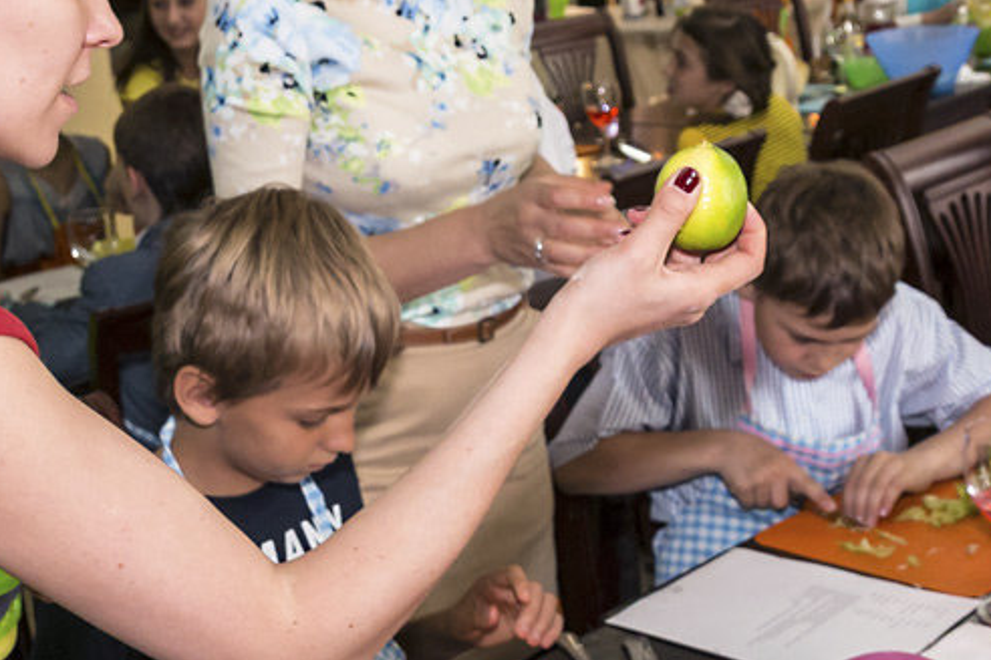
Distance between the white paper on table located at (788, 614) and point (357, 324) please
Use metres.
Close to 0.472 m.
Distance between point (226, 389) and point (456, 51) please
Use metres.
Close to 0.549 m.
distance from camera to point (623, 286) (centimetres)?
Estimated at 155.9 cm.
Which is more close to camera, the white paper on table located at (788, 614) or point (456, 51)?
the white paper on table located at (788, 614)
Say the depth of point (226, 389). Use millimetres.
Somewhere near 2104 mm.
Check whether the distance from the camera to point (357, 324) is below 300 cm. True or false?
True.
